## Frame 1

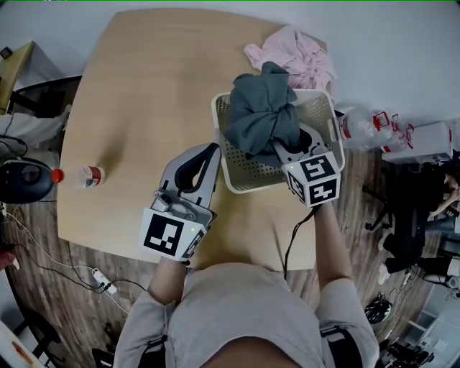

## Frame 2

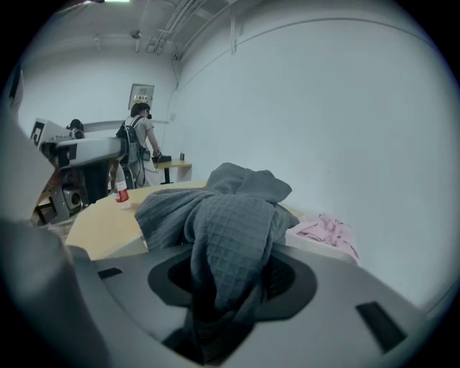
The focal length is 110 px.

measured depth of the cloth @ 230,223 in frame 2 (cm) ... 7
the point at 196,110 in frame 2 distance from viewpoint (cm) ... 128
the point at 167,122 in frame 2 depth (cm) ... 202
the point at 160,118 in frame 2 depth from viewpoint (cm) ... 189
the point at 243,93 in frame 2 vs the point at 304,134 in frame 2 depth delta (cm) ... 23
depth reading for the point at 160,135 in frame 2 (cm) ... 206
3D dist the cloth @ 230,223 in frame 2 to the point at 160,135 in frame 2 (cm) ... 278
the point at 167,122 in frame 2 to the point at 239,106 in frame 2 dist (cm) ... 207
